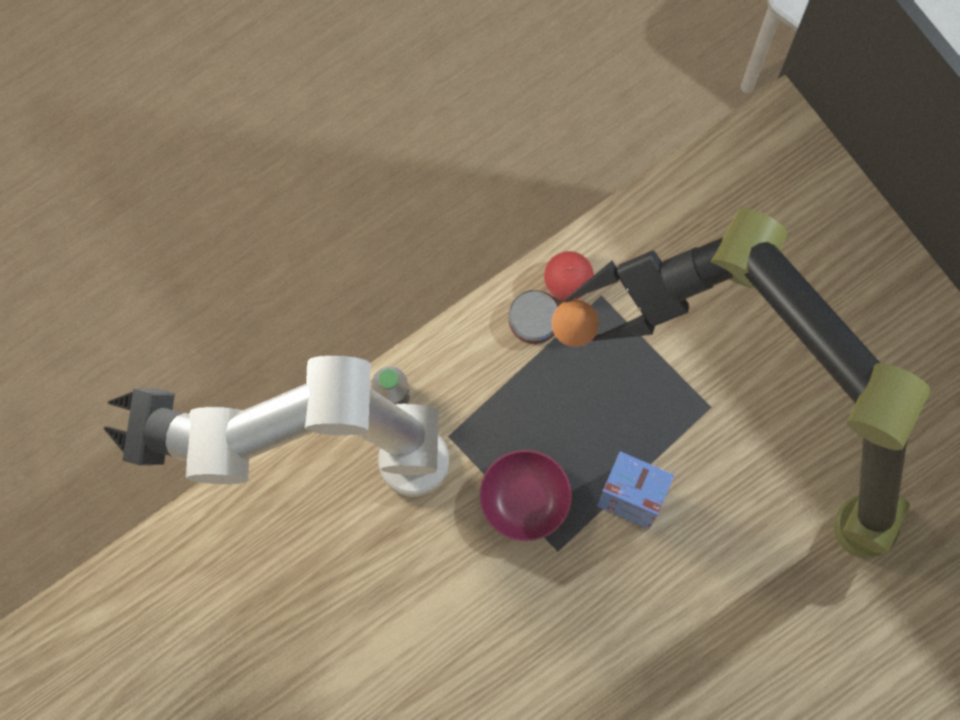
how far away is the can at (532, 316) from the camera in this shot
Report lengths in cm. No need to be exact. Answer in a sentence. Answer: The z-distance from the camera to the can at (532, 316) is 320 centimeters.
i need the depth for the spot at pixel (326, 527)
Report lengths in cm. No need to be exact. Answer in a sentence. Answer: The distance between the camera and the spot at pixel (326, 527) comes out to 315 centimeters.
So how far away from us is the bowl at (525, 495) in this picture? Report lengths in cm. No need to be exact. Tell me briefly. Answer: The bowl at (525, 495) is at a depth of 316 centimeters.
